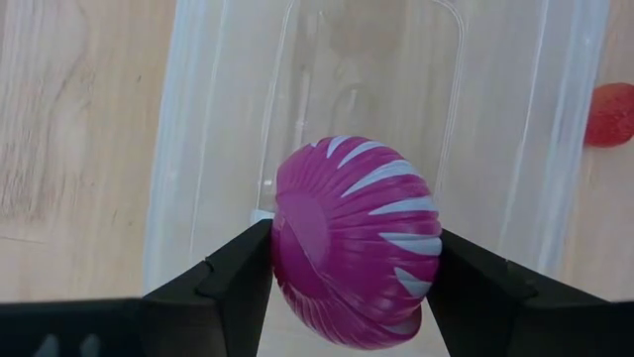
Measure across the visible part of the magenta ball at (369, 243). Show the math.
Real size ≈ 4.5 cm
Edge pixels: (272, 236), (441, 249)
Size in the image = √((441 − 272)² + (249 − 236)²) = 169 px
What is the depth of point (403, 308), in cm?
7.6
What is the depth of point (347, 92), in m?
0.15
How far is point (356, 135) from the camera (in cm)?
14.7
